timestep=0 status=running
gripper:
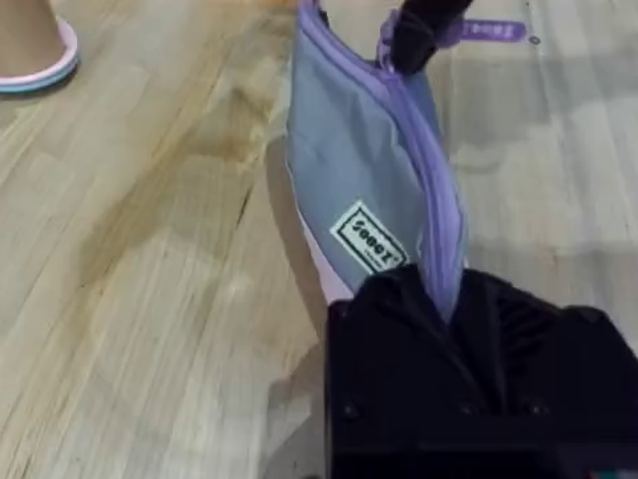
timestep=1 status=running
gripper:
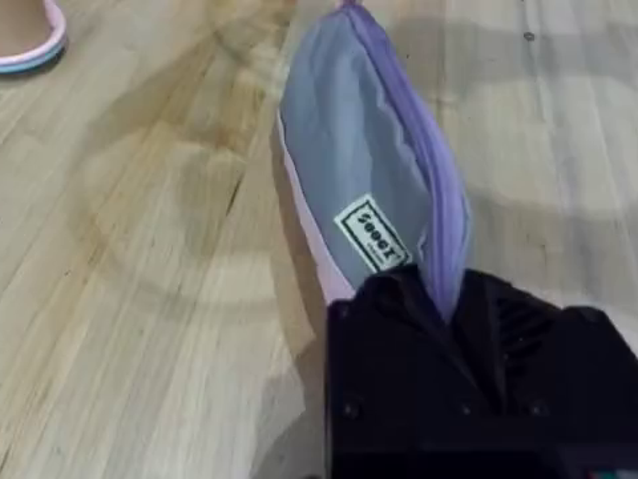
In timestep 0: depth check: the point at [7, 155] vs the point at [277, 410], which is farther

point at [7, 155]

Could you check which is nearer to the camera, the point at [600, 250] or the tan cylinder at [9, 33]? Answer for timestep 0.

tan cylinder at [9, 33]

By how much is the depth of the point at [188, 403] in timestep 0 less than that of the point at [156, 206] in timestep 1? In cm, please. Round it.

5

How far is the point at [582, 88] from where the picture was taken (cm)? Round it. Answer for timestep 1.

45

